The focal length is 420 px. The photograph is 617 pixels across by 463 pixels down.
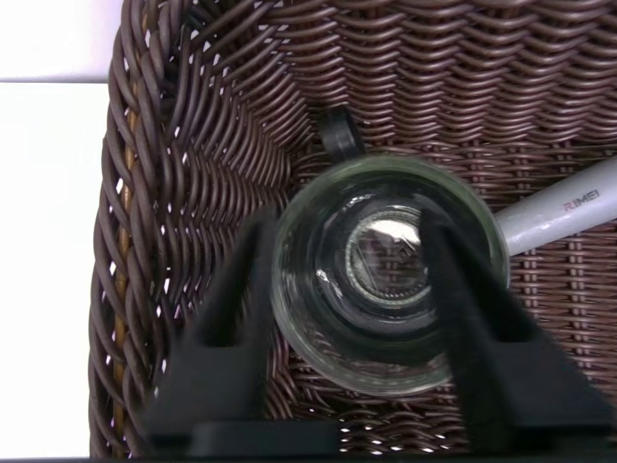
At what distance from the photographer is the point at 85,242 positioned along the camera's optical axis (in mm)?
233

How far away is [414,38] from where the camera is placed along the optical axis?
0.134 m

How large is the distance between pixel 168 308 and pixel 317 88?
101mm

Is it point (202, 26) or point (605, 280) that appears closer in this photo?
point (202, 26)

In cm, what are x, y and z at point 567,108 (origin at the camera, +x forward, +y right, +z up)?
(17.0, 10.8, 5.1)

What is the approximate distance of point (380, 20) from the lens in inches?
5.07

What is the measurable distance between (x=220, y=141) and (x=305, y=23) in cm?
4.8

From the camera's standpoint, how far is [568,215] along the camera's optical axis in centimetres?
17.5

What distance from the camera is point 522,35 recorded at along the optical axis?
0.429 ft

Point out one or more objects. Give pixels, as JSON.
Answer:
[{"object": "small clear glass cup", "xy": [389, 273]}]

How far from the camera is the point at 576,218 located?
175mm

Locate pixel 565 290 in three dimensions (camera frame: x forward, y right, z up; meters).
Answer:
(0.190, 0.120, -0.028)

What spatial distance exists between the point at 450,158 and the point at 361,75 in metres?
0.067

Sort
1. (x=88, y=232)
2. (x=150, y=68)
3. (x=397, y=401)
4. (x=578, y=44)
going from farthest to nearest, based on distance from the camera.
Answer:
(x=88, y=232), (x=397, y=401), (x=578, y=44), (x=150, y=68)

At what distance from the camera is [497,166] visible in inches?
7.64

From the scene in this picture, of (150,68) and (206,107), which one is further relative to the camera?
(206,107)

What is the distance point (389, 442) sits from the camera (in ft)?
0.614
